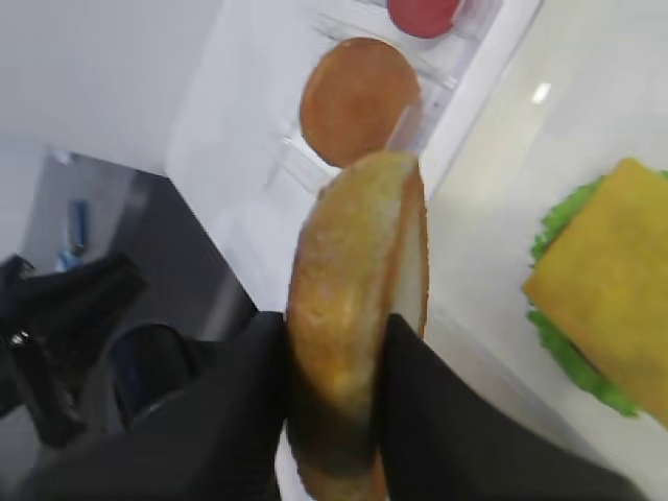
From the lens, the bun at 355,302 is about 10.0 cm away.
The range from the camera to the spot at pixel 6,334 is 30.8 cm.
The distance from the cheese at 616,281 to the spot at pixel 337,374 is 18.0 cm.
